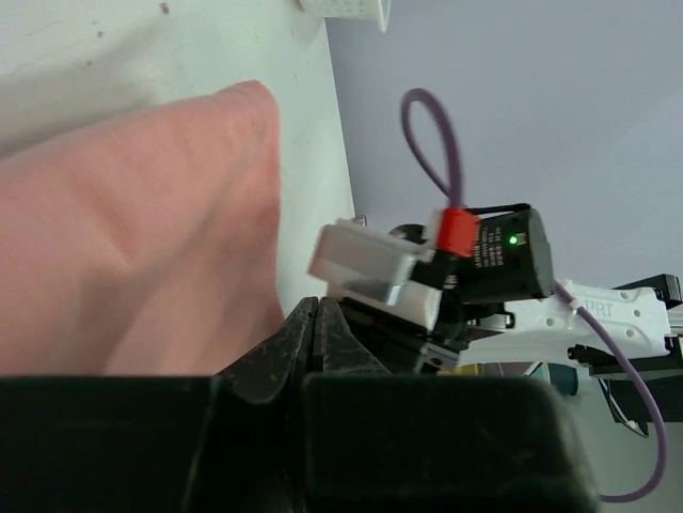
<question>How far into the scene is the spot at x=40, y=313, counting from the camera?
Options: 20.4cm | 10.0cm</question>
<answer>10.0cm</answer>
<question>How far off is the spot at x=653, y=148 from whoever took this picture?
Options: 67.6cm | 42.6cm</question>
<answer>67.6cm</answer>
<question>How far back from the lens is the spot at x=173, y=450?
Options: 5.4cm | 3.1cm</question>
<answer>3.1cm</answer>
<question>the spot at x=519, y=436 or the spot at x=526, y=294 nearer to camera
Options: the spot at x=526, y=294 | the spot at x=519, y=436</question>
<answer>the spot at x=519, y=436</answer>
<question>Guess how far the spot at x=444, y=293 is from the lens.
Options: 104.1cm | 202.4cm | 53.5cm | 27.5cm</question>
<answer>27.5cm</answer>
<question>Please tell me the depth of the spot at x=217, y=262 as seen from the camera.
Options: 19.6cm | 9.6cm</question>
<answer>19.6cm</answer>
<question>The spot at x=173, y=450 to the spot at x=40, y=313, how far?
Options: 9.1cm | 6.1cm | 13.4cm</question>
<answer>9.1cm</answer>
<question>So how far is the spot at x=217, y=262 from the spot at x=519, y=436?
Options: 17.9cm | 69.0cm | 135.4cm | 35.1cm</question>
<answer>17.9cm</answer>
